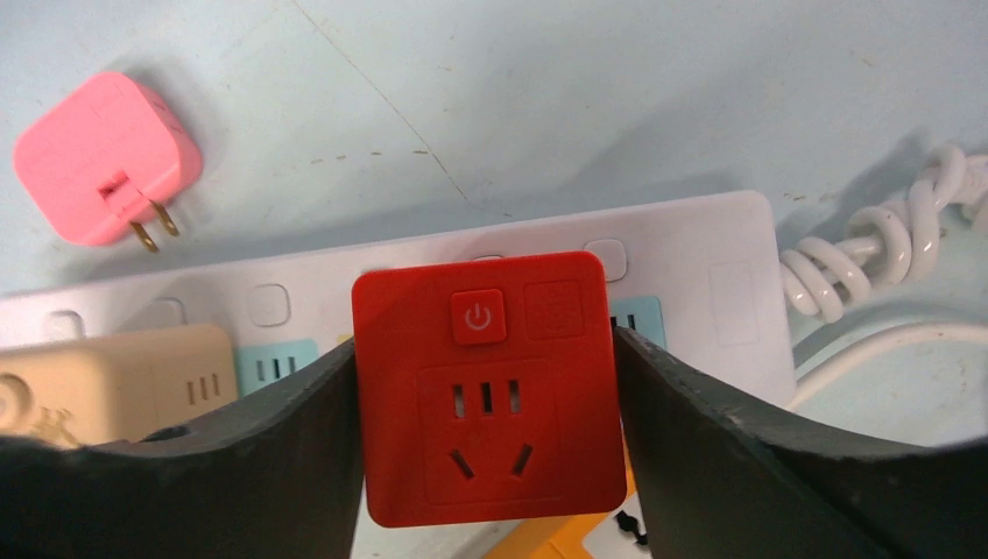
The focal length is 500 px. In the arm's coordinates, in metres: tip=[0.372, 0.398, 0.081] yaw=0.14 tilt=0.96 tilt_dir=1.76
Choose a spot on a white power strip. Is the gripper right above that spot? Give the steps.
White power strip: pixel (687, 255)
Spot straight below the gripper: (496, 339)
Error right in the image ≈ 0.065 m
Error up in the image ≈ 0.027 m
Image right, in the arm's axes = (cos(yaw), sin(yaw)) = (cos(0.14), sin(0.14)) = (0.990, 0.140)
Image up, in the arm's axes = (-sin(yaw), cos(yaw)) = (-0.140, 0.990)
Move = error right · image right + error up · image up = 0.065 · (0.990, 0.140) + 0.027 · (-0.140, 0.990) = (0.061, 0.036) m
Target = tip + move = (0.372, 0.398) + (0.061, 0.036) = (0.433, 0.434) m
Length of the move = √(0.061² + 0.036²) = 0.071 m
Lined up (within 0.02 m)? 0.071 ≥ 0.02, so no
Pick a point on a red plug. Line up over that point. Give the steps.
Red plug: pixel (488, 381)
Spot straight below the gripper: (496, 339)
Error right in the image ≈ 0.002 m
Error up in the image ≈ -0.008 m
Image right, in the arm's axes = (cos(yaw), sin(yaw)) = (cos(0.14), sin(0.14)) = (0.990, 0.140)
Image up, in the arm's axes = (-sin(yaw), cos(yaw)) = (-0.140, 0.990)
Move = error right · image right + error up · image up = 0.002 · (0.990, 0.140) + (-0.008) · (-0.140, 0.990) = (0.003, -0.008) m
Target = tip + move = (0.372, 0.398) + (0.003, -0.008) = (0.375, 0.390) m
Length of the move = √(0.003² + (-0.008)²) = 0.009 m
Lined up before the move (within 0.02 m)? 0.009 < 0.02, so yes
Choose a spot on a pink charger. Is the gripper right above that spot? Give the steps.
Pink charger: pixel (107, 157)
Spot straight below the gripper: (496, 339)
Error right in the image ≈ -0.166 m
Error up in the image ≈ 0.073 m
Image right, in the arm's axes = (cos(yaw), sin(yaw)) = (cos(0.14), sin(0.14)) = (0.990, 0.140)
Image up, in the arm's axes = (-sin(yaw), cos(yaw)) = (-0.140, 0.990)
Move = error right · image right + error up · image up = -0.166 · (0.990, 0.140) + 0.073 · (-0.140, 0.990) = (-0.175, 0.049) m
Target = tip + move = (0.372, 0.398) + (-0.175, 0.049) = (0.197, 0.447) m
Length of the move = √((-0.175)² + 0.049²) = 0.182 m
Lined up (within 0.02 m)? 0.182 ≥ 0.02, so no
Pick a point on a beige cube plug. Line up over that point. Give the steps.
Beige cube plug: pixel (93, 390)
Spot straight below the gripper: (496, 339)
Error right in the image ≈ -0.103 m
Error up in the image ≈ -0.013 m
Image right, in the arm's axes = (cos(yaw), sin(yaw)) = (cos(0.14), sin(0.14)) = (0.990, 0.140)
Image up, in the arm's axes = (-sin(yaw), cos(yaw)) = (-0.140, 0.990)
Move = error right · image right + error up · image up = -0.103 · (0.990, 0.140) + (-0.013) · (-0.140, 0.990) = (-0.100, -0.027) m
Target = tip + move = (0.372, 0.398) + (-0.100, -0.027) = (0.272, 0.371) m
Length of the move = √((-0.100)² + (-0.027)²) = 0.104 m
Lined up before the move (within 0.02 m)? 0.104 ≥ 0.02, so no
